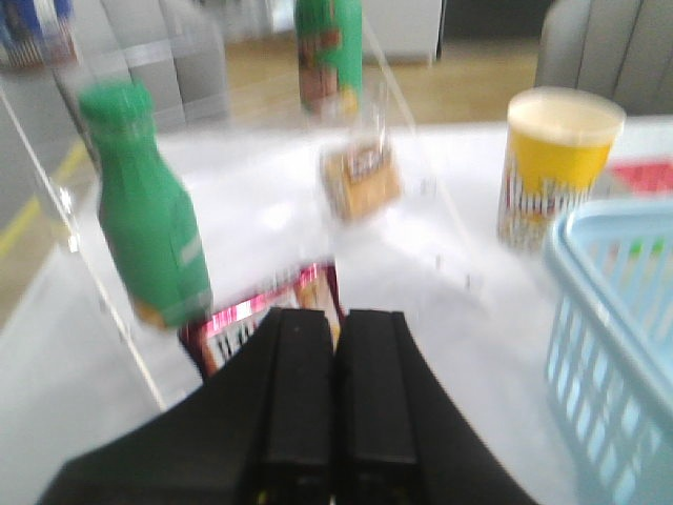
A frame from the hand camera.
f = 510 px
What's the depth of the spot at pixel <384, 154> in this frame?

51.1 centimetres

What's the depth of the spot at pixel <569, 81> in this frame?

120.6 centimetres

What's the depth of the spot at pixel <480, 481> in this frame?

6.8 centimetres

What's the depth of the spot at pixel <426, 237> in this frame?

68.0 centimetres

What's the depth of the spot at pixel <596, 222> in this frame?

40.9 centimetres

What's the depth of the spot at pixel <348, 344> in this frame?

9.9 centimetres

